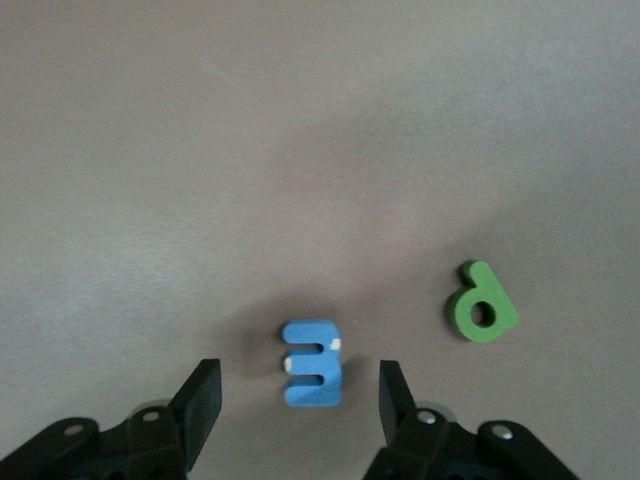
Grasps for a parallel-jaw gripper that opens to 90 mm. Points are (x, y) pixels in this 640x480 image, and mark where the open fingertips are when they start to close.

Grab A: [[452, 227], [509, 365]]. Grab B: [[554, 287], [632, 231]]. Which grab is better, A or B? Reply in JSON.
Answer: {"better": "A", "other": "misses"}

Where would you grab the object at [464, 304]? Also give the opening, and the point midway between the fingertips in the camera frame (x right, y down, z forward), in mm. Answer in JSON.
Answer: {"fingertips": [[423, 329], [528, 279]], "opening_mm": 50, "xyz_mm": [66, 26, 166]}

